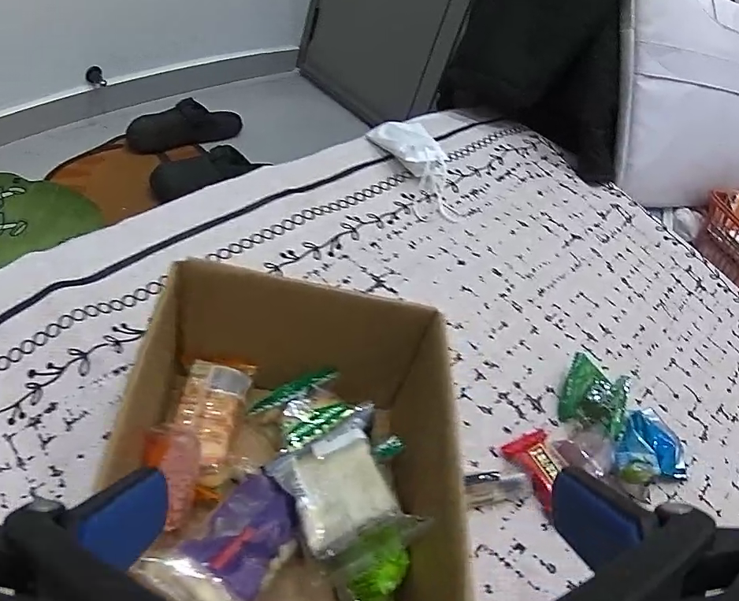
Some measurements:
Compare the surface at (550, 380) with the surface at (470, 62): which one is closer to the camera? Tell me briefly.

The surface at (550, 380), by the look of it.

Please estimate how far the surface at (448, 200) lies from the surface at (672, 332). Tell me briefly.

Looks like 0.259 metres.

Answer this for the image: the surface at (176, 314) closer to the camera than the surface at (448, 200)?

yep

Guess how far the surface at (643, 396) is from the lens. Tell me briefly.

0.455 metres from the camera.

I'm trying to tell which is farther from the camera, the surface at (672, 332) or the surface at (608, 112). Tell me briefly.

The surface at (608, 112) is the farther one.

